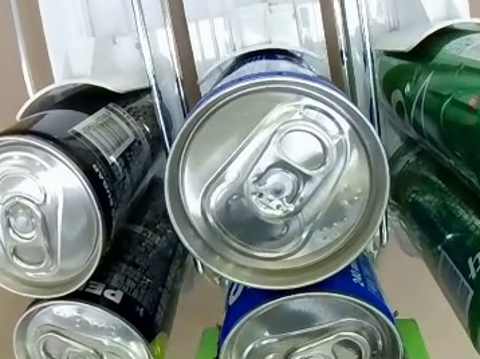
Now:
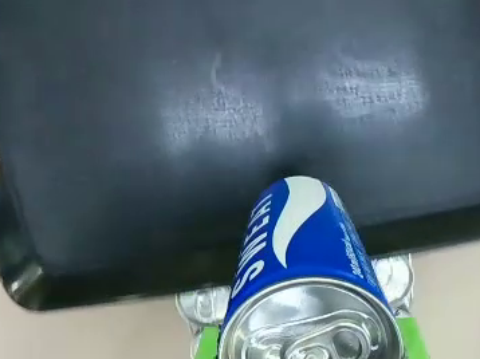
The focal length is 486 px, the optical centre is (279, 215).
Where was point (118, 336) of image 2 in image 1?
out of view
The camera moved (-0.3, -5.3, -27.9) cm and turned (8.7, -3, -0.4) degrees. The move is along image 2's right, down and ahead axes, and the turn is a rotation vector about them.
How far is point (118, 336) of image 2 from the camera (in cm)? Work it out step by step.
In image 1: out of view, so can't triangulate
Depth: about 56.2 cm
